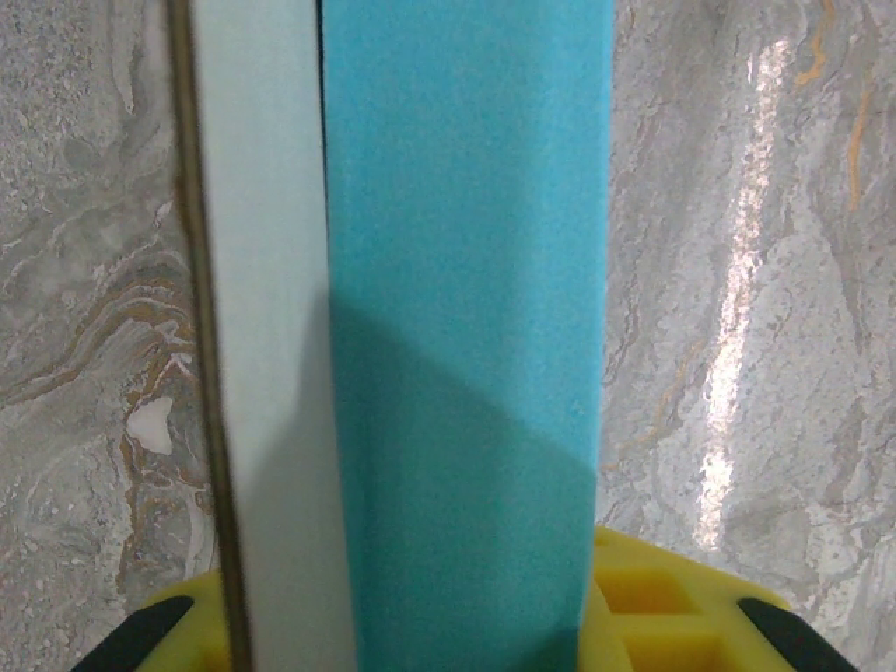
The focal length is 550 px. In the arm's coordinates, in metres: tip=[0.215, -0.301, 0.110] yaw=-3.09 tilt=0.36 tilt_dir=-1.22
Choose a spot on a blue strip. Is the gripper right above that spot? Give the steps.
Blue strip: at (468, 108)
Where the gripper would land: (494, 411)
Error right in the picture ≈ 0.004 m
Error up in the picture ≈ 0.062 m
Picture right, in the arm's axes = (cos(yaw), sin(yaw)) = (cos(-3.09), sin(-3.09)) = (-0.999, -0.052)
Picture up, in the arm's axes = (-sin(yaw), cos(yaw)) = (0.052, -0.999)
Move = error right * picture right + error up * picture up = 0.004 * (-0.999, -0.052) + 0.062 * (0.052, -0.999) = (-0.001, -0.062) m
Target = tip + move = (0.215, -0.301) + (-0.001, -0.062) = (0.214, -0.363) m
Distance to move = sqrt((-0.001)^2 + (-0.062)^2) = 0.062 m
Lined up (within 0.02 m)? 0.062 >= 0.02, so no
